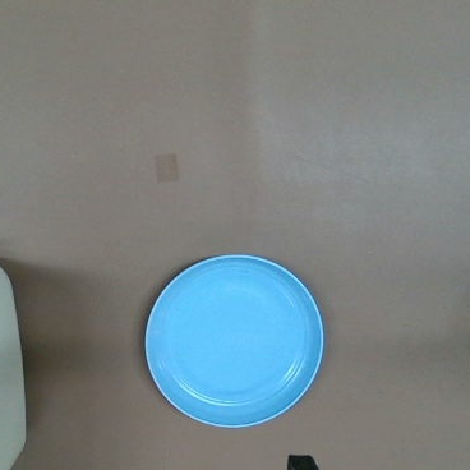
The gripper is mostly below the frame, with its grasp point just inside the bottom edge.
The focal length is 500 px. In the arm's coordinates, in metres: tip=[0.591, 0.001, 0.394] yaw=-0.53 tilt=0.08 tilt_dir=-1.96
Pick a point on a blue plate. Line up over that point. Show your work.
Blue plate: pixel (235, 336)
Spot straight below the gripper: (162, 278)
Error right in the picture: about 0.082 m
Error up in the picture: about -0.068 m
Picture right, in the arm's axes = (cos(yaw), sin(yaw)) = (cos(-0.53), sin(-0.53)) = (0.863, -0.506)
Picture up, in the arm's axes = (-sin(yaw), cos(yaw)) = (0.506, 0.863)
Move = error right * picture right + error up * picture up = 0.082 * (0.863, -0.506) + (-0.068) * (0.506, 0.863) = (0.036, -0.100) m
Goal = tip + move = (0.591, 0.001) + (0.036, -0.100) = (0.627, -0.099) m
Length of the move = sqrt(0.036^2 + (-0.100)^2) = 0.106 m
Lined up to begin with (within 0.02 m)? 0.106 >= 0.02, so no
